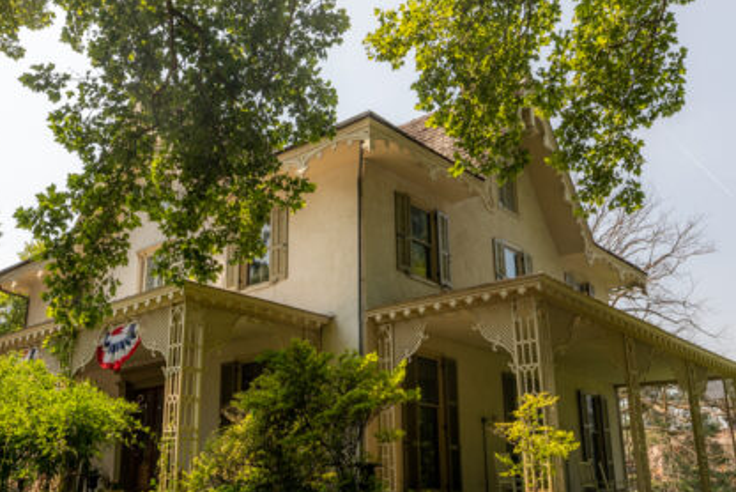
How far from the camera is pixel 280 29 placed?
8096 mm

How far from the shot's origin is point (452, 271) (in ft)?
45.7

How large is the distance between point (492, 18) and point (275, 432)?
19.1 feet

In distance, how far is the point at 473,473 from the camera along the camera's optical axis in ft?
42.1

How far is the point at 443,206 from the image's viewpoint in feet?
46.4

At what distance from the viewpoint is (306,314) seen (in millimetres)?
11412

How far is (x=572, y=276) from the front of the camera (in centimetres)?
1881

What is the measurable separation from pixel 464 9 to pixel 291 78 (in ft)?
7.63

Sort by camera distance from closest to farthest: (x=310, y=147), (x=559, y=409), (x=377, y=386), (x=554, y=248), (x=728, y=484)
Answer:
(x=377, y=386), (x=310, y=147), (x=559, y=409), (x=554, y=248), (x=728, y=484)

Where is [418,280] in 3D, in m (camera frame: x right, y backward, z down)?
(0.96, -12.83, 0.68)

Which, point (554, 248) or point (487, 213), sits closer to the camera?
point (487, 213)

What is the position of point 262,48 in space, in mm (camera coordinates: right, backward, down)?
(-1303, -8169, -2422)

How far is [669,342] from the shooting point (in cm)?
1289

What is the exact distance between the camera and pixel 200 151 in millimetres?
8074

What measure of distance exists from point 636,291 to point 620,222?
312 centimetres

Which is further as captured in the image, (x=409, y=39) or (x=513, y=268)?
(x=513, y=268)

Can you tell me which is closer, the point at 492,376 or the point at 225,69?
the point at 225,69

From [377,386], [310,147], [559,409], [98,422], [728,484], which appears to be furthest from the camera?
[728,484]

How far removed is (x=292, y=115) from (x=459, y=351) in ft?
22.2

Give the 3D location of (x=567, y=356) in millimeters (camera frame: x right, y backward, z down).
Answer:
(4320, -14611, 2424)

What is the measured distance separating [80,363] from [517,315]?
26.0ft

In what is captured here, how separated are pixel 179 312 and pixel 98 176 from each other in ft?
10.2

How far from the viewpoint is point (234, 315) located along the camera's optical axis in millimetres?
10600
